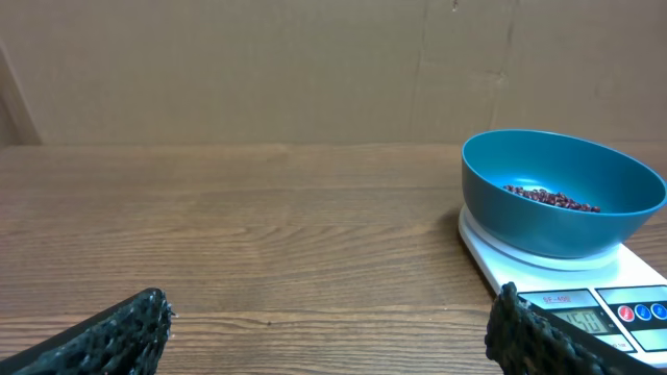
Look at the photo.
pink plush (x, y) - no pink plush visible
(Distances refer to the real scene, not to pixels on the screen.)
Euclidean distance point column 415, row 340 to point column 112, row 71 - 23.4 inches
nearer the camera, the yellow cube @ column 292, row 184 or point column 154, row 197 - not found
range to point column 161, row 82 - 21.9 inches
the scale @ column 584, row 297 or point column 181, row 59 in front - the scale @ column 584, row 297
